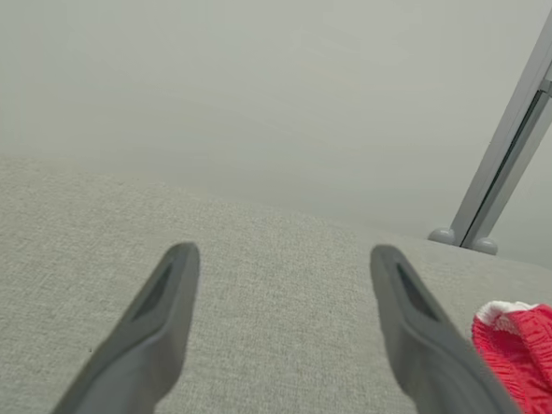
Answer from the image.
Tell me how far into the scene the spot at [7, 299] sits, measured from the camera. 25.1cm
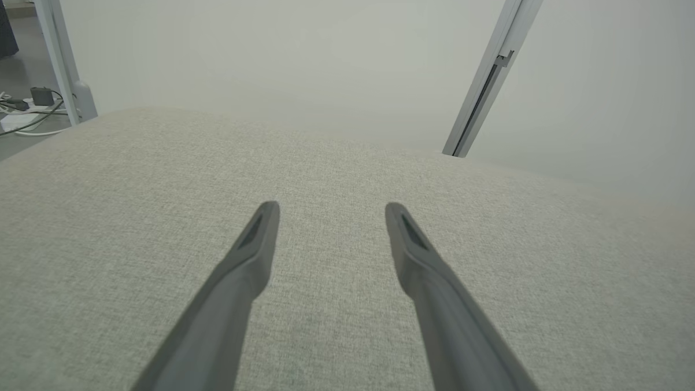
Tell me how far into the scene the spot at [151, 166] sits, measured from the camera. 27.1cm
